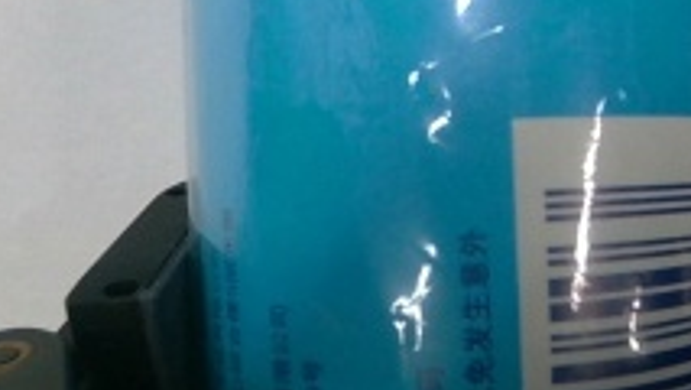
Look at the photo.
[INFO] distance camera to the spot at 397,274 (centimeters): 6
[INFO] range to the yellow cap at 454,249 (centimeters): No yellow cap in this image.
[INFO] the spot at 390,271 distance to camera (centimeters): 6
